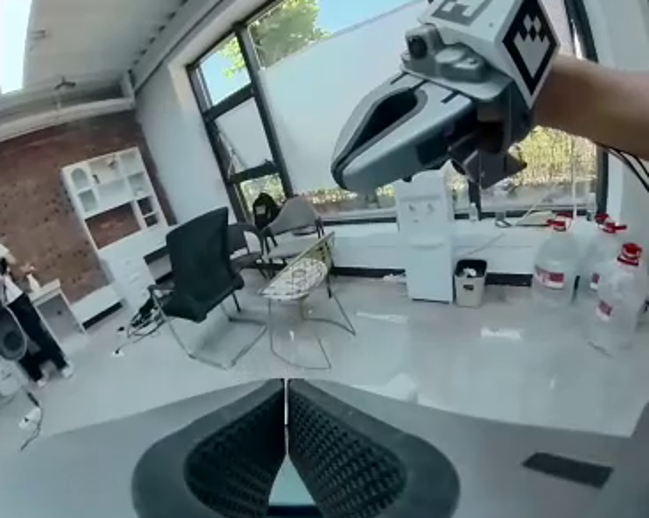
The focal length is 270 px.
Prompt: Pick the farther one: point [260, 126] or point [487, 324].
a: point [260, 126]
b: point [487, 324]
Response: a

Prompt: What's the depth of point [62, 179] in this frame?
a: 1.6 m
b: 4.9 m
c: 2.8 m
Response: c

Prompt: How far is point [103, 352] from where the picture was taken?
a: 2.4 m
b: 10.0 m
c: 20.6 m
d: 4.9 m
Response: a

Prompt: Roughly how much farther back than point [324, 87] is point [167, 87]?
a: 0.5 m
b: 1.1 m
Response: a

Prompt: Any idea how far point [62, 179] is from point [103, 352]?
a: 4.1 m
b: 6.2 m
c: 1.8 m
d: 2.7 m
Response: d

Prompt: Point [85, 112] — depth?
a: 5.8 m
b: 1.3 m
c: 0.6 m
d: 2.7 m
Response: d

